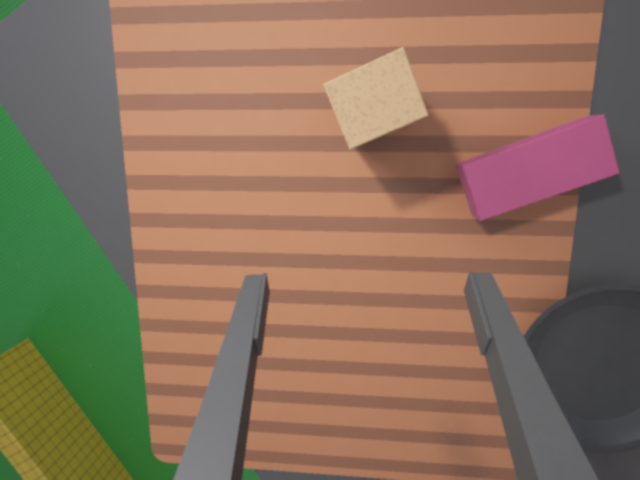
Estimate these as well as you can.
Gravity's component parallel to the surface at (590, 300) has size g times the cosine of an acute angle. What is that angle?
63°

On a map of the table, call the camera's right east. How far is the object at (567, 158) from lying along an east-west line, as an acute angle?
21°

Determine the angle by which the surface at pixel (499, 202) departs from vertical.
90°

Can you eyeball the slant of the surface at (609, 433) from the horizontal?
29°

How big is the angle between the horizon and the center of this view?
76°

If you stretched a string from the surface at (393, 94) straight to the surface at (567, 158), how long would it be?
6.3 in

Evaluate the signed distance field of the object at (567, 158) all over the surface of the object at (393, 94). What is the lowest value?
2.0 in

